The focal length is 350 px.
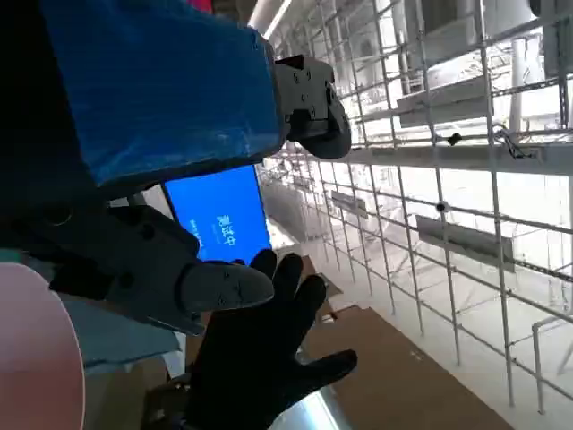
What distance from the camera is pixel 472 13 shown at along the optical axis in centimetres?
226.8

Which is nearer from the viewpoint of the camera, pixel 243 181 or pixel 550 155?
pixel 243 181

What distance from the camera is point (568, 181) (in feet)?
6.949

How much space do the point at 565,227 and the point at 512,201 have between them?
360 millimetres

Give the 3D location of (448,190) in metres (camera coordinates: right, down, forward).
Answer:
(1.398, -0.231, 3.004)

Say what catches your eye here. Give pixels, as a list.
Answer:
- pink bowl (28, 358)

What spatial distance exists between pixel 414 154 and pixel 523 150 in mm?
1012

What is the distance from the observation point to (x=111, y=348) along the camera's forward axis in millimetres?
1005

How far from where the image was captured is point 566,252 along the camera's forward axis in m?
2.272

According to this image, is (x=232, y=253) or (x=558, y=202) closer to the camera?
(x=232, y=253)

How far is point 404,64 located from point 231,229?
2.454 meters

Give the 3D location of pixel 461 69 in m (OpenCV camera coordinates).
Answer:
(1.260, -1.057, 2.489)

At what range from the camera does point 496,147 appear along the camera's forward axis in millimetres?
2230

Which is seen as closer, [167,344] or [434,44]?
[167,344]

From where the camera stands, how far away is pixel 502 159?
2.192 metres

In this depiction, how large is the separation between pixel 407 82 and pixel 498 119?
0.937 metres

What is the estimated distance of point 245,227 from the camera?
4.570ft

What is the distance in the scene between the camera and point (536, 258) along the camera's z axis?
2.433 meters
